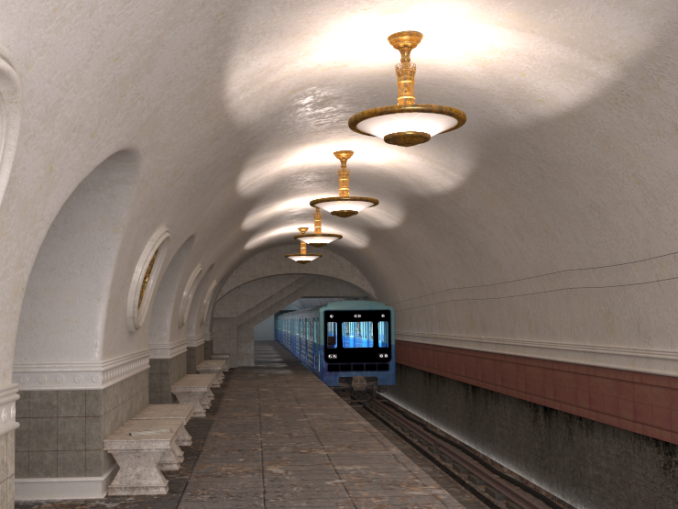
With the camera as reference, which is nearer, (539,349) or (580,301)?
(580,301)

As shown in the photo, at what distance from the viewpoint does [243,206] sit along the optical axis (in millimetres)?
13910

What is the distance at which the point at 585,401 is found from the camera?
10471 millimetres

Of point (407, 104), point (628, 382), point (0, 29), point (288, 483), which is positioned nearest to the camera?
point (0, 29)

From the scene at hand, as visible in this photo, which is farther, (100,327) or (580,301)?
(580,301)

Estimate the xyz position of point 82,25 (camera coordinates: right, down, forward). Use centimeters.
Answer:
(-119, -106, 374)

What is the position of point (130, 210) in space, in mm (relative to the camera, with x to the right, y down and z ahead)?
(-1799, -380, 6941)

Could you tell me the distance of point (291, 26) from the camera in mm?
6153

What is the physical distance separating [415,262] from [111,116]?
1392 centimetres

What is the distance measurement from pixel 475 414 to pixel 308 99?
9.20 metres

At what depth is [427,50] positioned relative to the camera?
7.48 m

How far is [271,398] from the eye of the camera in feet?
53.6

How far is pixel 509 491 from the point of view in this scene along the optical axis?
11.5 meters

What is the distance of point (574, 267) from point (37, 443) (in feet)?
21.9

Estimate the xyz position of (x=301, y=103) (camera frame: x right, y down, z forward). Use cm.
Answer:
(-40, -160, 865)

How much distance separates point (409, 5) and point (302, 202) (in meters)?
10.4

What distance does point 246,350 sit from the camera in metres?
28.1

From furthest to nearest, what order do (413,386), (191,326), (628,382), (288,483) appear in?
(413,386) → (191,326) → (628,382) → (288,483)

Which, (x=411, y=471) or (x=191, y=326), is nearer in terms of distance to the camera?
(x=411, y=471)

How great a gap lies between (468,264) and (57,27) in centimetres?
1179

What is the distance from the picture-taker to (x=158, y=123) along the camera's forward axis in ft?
19.8

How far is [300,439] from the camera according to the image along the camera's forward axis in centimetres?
1066

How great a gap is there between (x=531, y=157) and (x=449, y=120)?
9.17 ft
